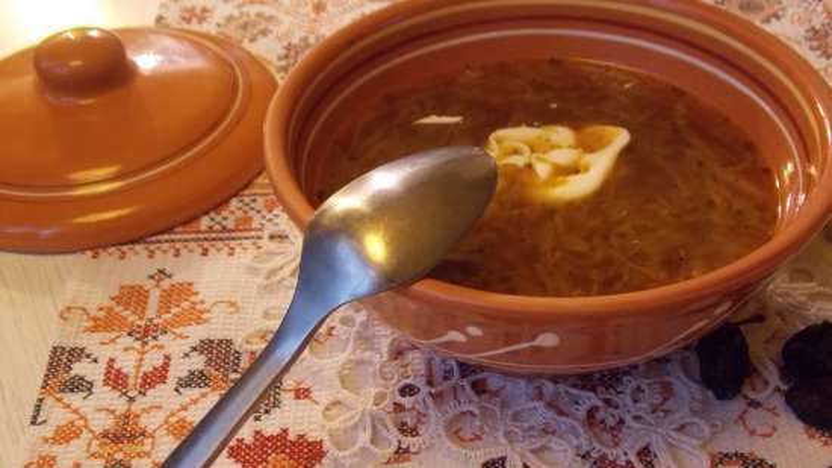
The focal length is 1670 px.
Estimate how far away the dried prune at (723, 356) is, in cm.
56.6
